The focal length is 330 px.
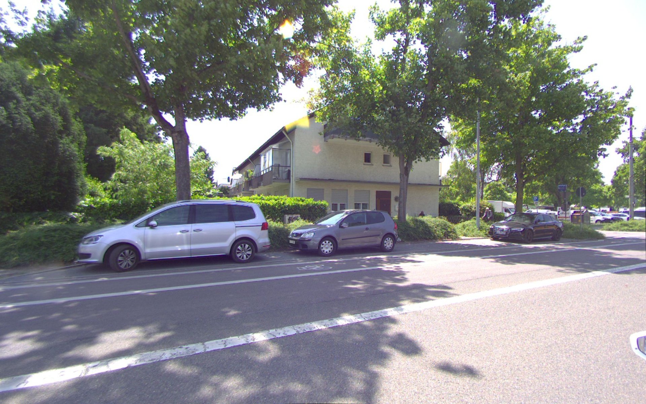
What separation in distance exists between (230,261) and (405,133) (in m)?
10.0

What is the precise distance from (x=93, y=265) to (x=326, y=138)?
1683cm

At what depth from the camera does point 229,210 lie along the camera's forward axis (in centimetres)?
925

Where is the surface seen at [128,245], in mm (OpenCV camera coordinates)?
(-4759, 949, 7979)

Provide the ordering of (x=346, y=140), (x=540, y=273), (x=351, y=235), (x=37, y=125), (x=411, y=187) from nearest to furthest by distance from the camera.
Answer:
1. (x=540, y=273)
2. (x=351, y=235)
3. (x=37, y=125)
4. (x=346, y=140)
5. (x=411, y=187)

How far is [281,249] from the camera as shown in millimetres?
11454

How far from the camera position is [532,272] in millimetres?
7429

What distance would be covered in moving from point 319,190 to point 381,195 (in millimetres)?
5007

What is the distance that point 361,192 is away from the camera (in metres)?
24.2

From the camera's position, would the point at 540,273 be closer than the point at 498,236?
Yes

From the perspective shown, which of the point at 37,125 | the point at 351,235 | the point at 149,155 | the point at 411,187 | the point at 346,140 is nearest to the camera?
the point at 351,235

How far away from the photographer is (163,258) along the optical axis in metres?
9.30

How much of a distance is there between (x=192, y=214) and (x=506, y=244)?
1276 cm

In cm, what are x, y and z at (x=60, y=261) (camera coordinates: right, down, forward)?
(-696, 142, 869)

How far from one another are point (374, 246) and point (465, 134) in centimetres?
1275

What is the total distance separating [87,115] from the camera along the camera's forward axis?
22.7 m

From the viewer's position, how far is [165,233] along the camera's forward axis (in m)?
8.31

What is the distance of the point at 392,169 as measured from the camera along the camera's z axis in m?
25.2

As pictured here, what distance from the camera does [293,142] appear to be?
22.2m

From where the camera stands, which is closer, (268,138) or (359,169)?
(359,169)

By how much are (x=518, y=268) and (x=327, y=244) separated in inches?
210

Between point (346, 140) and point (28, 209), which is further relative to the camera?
point (346, 140)

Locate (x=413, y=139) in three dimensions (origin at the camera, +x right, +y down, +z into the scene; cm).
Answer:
(430, -302, 1615)
